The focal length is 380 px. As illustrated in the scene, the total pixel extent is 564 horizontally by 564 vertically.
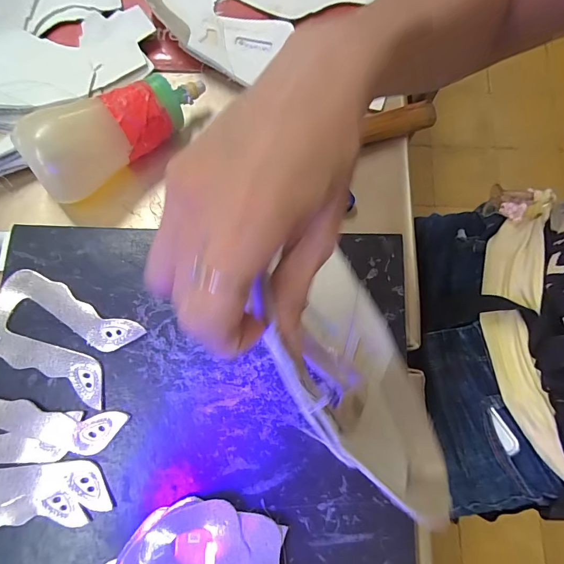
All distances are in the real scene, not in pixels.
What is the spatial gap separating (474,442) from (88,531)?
1.087 feet

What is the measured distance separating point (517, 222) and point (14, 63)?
0.482 m

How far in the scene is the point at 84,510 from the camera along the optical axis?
0.772 feet

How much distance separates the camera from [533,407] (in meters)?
0.328

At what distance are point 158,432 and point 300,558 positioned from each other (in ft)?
0.413

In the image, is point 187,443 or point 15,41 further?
point 15,41

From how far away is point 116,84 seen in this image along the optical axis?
1.151 feet

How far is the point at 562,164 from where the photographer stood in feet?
4.117

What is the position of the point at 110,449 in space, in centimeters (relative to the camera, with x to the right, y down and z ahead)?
(-12.0, 11.7, 25.0)

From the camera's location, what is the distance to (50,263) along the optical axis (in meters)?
0.286

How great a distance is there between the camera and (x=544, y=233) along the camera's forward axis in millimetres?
363

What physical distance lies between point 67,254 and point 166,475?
181 mm

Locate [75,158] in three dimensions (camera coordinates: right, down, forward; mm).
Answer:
(-160, -93, 292)

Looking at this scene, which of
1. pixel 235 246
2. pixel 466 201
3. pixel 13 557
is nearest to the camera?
pixel 235 246

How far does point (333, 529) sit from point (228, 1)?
0.475 m

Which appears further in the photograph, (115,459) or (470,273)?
(470,273)

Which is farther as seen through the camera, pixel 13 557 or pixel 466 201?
pixel 466 201

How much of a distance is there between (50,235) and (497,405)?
40.7cm

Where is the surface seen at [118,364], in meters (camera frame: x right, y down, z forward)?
(-0.119, 0.061, 0.267)

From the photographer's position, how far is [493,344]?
345 mm

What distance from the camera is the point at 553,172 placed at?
4.146 ft

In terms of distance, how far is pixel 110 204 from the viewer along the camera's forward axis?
32.5cm

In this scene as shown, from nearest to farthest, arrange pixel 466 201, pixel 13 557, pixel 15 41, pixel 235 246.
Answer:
pixel 235 246, pixel 13 557, pixel 15 41, pixel 466 201
